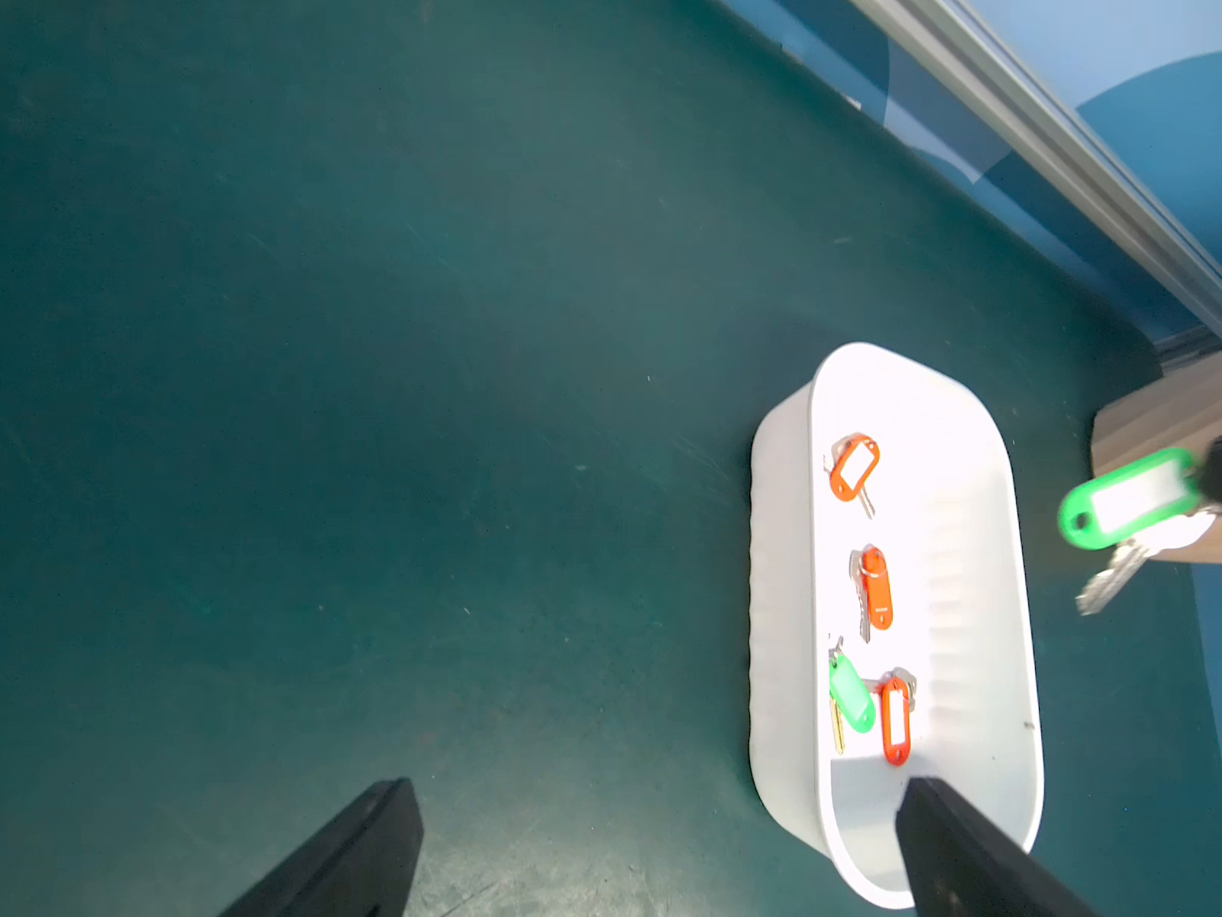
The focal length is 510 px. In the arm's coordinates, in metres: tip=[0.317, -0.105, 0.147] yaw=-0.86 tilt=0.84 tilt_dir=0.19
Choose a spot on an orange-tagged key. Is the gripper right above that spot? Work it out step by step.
Orange-tagged key: at (874, 562)
Spot straight below the gripper: (502, 683)
Offset right in the picture ~ 0.221 m
Offset up in the picture ~ 0.053 m
Picture right, in the arm's axes = (cos(yaw), sin(yaw)) = (cos(-0.86), sin(-0.86)) = (0.652, -0.758)
Picture up, in the arm's axes = (-sin(yaw), cos(yaw)) = (0.758, 0.652)
Move = offset right * picture right + offset up * picture up = 0.221 * (0.652, -0.758) + 0.053 * (0.758, 0.652) = (0.184, -0.133) m
Goal = tip + move = (0.317, -0.105) + (0.184, -0.133) = (0.501, -0.238) m
Length of the move = sqrt(0.184**2 + (-0.133)**2) = 0.227 m
Lined up (within 0.02 m)? 0.227 >= 0.02, so no
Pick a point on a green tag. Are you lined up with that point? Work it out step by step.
Green tag: at (1149, 491)
Spot straight below the gripper: (502, 683)
Offset right in the picture ~ 0.164 m
Offset up in the picture ~ 0.060 m
Picture right, in the arm's axes = (cos(yaw), sin(yaw)) = (cos(-0.86), sin(-0.86)) = (0.652, -0.758)
Picture up, in the arm's axes = (-sin(yaw), cos(yaw)) = (0.758, 0.652)
Move = offset right * picture right + offset up * picture up = 0.164 * (0.652, -0.758) + 0.060 * (0.758, 0.652) = (0.152, -0.085) m
Goal = tip + move = (0.317, -0.105) + (0.152, -0.085) = (0.469, -0.190) m
Length of the move = sqrt(0.152**2 + (-0.085)**2) = 0.174 m
Lined up (within 0.02 m)? 0.174 >= 0.02, so no
